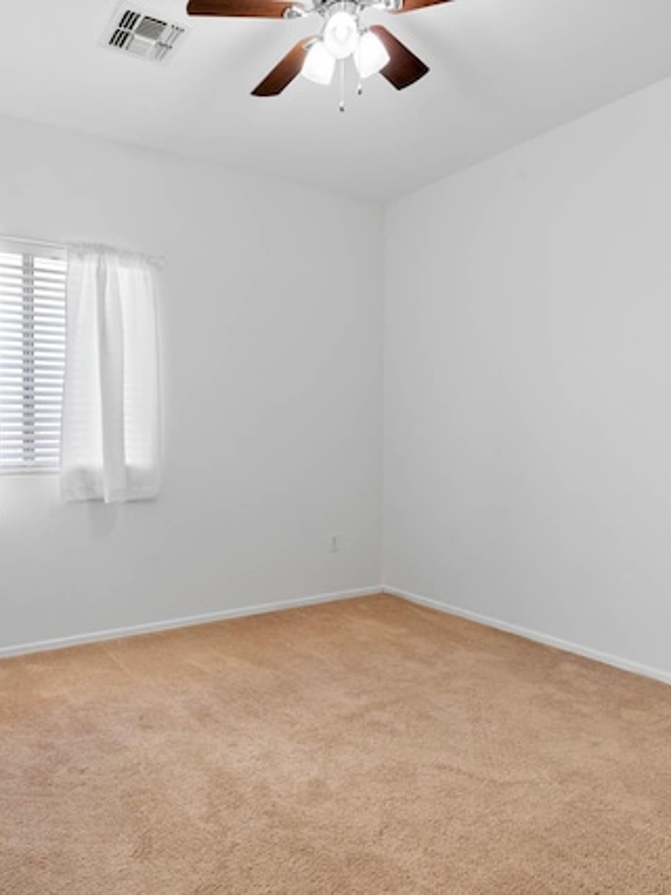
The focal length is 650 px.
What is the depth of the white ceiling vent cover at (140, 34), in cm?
279.3
